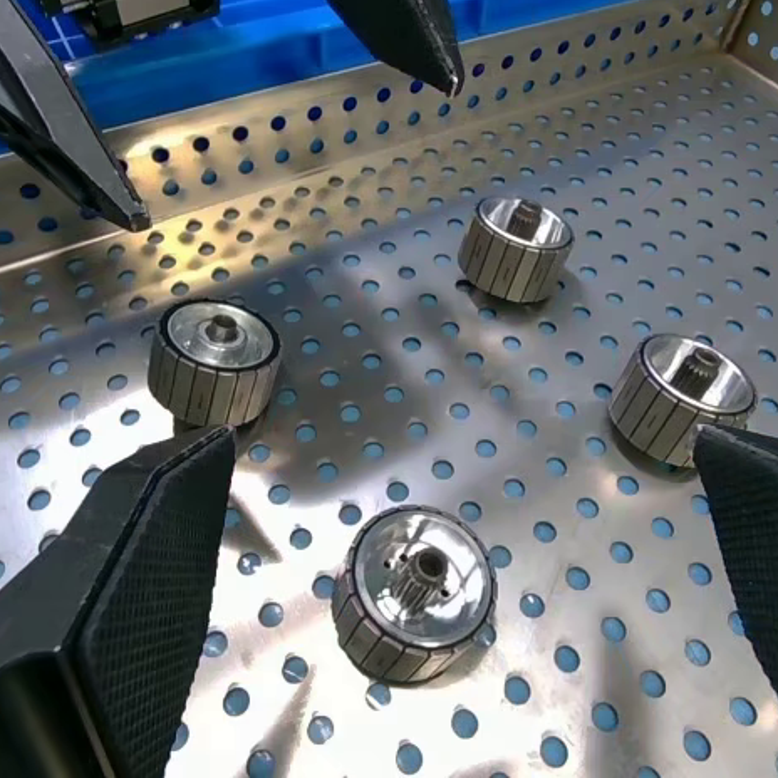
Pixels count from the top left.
**gripper aperture needed for the rollers?
1) 0.02 m
2) 0.06 m
3) 0.03 m
4) 0.10 m**
3

